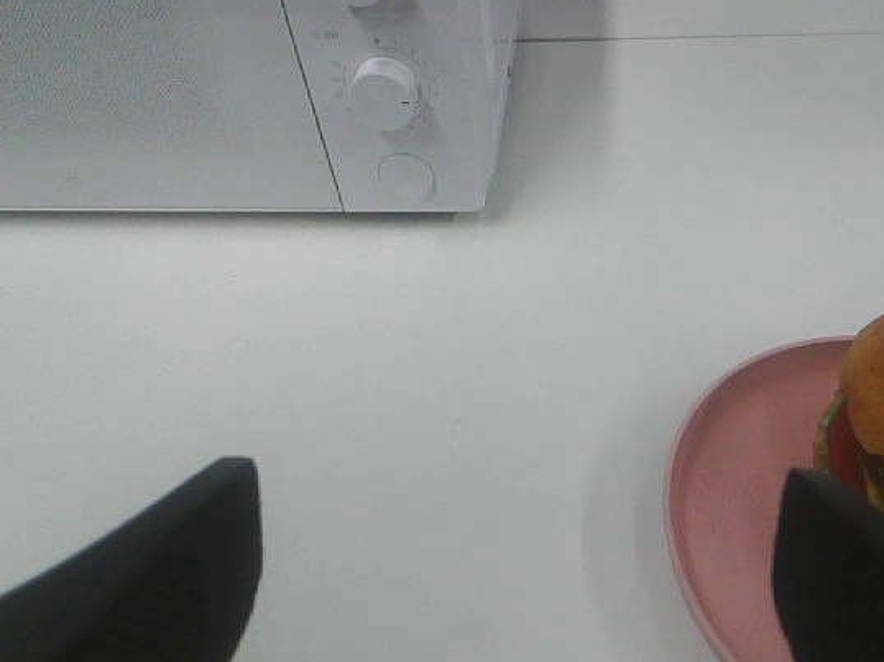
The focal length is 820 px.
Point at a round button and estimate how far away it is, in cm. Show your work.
Position in the image: (406, 176)
Endpoints: (378, 177), (434, 177)
Size in pixels = 434 − 378 = 56 px
Real size ≈ 3.5 cm
Distance from the camera = focal length × real size ÷ size in pixels = 820 × 3.5 ÷ 56 = 51.2 cm
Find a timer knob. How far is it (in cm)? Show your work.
Position in the image: (385, 97)
Endpoints: (354, 78), (417, 109)
Size in pixels = √((417 − 354)² + (109 − 78)²) = 70 px
Real size ≈ 3.7 cm
Distance from the camera = focal length × real size ÷ size in pixels = 820 × 3.7 ÷ 70 = 43.3 cm
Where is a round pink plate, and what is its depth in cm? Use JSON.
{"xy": [750, 427], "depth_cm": 39.0}
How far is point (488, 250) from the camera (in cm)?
52.2
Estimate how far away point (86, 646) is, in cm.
7.6
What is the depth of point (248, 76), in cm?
46.1
